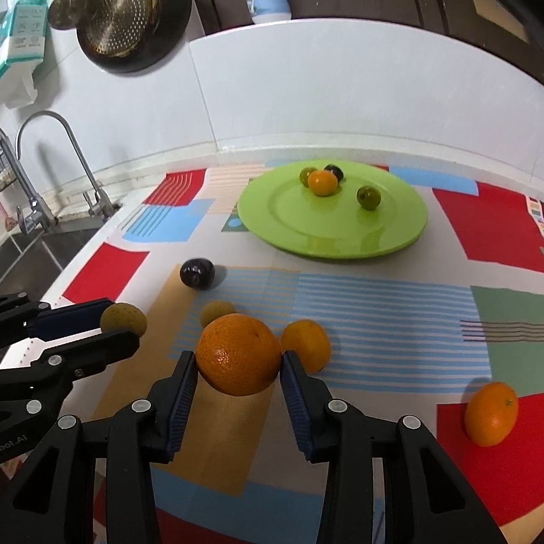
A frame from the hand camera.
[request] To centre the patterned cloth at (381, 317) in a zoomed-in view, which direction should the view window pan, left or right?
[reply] Right
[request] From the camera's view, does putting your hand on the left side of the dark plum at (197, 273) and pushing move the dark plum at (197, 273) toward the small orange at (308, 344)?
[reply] Yes
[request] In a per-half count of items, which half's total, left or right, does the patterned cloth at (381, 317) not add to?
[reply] Left
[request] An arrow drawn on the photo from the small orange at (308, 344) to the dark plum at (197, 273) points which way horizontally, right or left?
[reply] Left
